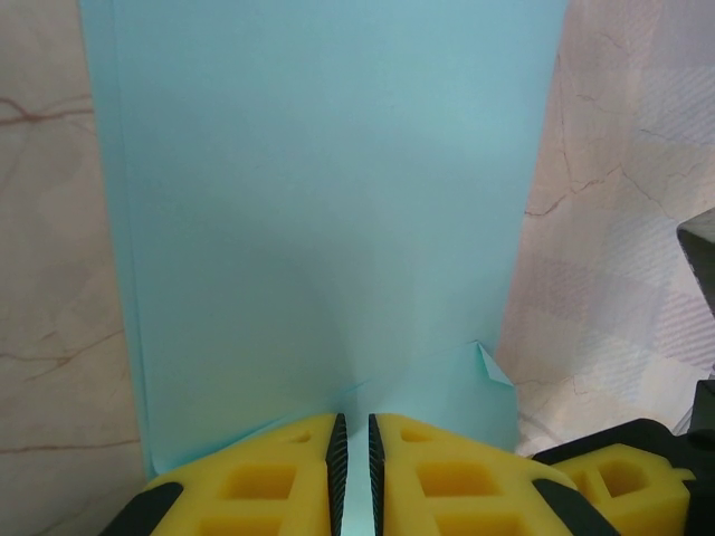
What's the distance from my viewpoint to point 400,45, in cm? 7.6 cm.
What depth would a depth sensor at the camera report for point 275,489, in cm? 7.2 cm.
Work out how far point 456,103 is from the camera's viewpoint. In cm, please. 9.0 cm.
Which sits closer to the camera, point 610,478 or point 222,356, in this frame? Point 222,356.
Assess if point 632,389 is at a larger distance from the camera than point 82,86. Yes.
